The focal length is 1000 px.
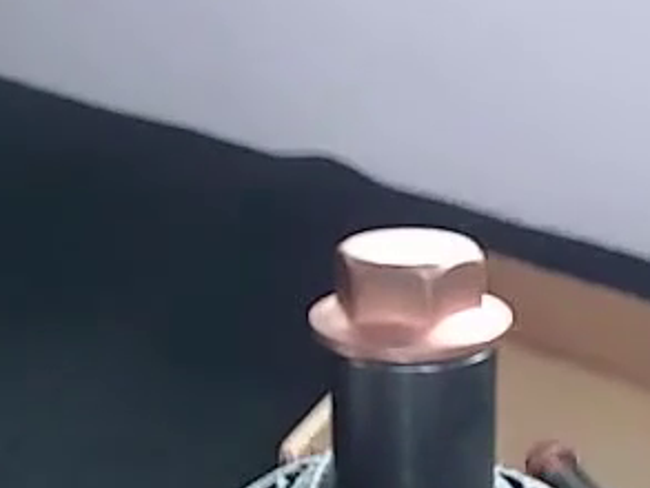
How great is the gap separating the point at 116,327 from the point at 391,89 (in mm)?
203

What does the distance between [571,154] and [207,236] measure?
0.20 m

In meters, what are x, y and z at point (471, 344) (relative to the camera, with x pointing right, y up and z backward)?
(0.016, -0.011, -0.110)

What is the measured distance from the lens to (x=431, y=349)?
10.9 centimetres

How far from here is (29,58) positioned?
2.334ft

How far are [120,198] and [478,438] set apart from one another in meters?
0.48

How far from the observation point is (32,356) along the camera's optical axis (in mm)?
454

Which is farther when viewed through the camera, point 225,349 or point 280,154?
point 280,154

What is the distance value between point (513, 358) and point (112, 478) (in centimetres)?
17.6

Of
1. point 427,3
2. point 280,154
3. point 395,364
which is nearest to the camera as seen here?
point 395,364

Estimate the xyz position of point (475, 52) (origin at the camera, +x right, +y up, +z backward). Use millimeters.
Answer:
(79, 100, -526)

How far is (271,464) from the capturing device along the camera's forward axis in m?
0.39

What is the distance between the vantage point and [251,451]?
399 mm

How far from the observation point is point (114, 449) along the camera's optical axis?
40.2cm

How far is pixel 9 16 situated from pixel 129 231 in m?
0.23

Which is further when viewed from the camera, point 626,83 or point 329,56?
point 329,56

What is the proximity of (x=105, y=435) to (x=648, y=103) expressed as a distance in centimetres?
29.5

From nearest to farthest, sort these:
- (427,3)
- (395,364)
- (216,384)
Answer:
(395,364) < (216,384) < (427,3)

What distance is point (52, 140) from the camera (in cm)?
63.7

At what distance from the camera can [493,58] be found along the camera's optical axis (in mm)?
521

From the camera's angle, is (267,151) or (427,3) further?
(267,151)

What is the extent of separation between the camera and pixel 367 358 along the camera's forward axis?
111 millimetres

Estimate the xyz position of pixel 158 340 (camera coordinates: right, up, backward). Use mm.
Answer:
(-74, -44, -463)
